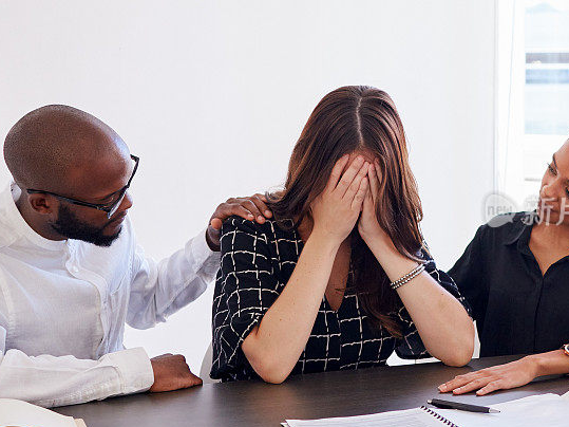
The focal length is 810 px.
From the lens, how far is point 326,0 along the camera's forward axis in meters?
3.95

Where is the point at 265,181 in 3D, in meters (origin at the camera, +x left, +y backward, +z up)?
(0.09, -3.78, 0.15)

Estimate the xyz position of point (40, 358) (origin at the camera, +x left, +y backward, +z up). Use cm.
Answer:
(47, -155, -28)

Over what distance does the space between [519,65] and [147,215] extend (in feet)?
7.82

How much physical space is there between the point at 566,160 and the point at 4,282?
4.64 feet

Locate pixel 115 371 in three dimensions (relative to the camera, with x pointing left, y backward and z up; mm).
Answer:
(330, -1587, -308)

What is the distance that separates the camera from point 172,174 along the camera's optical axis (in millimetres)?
3476

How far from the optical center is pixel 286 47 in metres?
3.81

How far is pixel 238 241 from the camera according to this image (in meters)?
1.87

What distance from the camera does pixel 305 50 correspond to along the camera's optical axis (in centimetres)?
388

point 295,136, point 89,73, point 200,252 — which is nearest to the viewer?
point 200,252

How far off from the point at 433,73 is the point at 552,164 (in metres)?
2.29

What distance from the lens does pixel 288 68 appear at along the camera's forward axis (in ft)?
12.6

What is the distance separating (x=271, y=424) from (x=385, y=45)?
9.99ft

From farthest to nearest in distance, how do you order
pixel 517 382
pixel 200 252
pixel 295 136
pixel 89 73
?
pixel 295 136 > pixel 89 73 > pixel 200 252 > pixel 517 382

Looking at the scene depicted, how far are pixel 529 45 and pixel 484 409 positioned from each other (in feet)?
11.4

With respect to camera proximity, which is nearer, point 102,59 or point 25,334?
point 25,334

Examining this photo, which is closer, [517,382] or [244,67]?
[517,382]

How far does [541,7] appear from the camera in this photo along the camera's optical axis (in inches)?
178

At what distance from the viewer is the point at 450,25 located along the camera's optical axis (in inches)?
175

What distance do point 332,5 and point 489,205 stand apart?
4.87 ft

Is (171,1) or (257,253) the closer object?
(257,253)

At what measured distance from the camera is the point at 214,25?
3.54m
